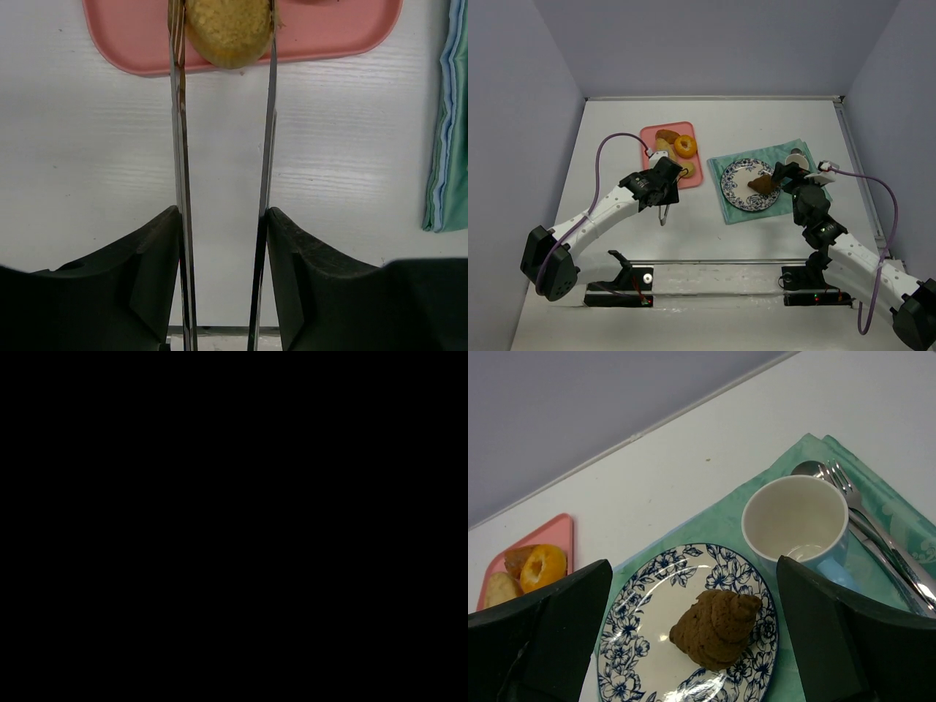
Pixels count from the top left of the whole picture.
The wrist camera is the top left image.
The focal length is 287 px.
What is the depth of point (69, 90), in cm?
21.3
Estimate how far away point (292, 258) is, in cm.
8.1
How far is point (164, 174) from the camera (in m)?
0.237
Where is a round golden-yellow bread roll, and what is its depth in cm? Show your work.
Position in the image: (230, 29)
Endpoints: (185, 34), (272, 34)
Span in pixels = 272 - 185 = 87 px
Physical span ~ 5.3 cm
Depth = focal length * physical span / span in pixels = 287 * 5.3 / 87 = 17.5 cm
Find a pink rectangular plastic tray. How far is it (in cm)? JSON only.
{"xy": [123, 36], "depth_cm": 20.3}
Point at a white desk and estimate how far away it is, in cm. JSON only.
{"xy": [95, 183], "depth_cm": 23.6}
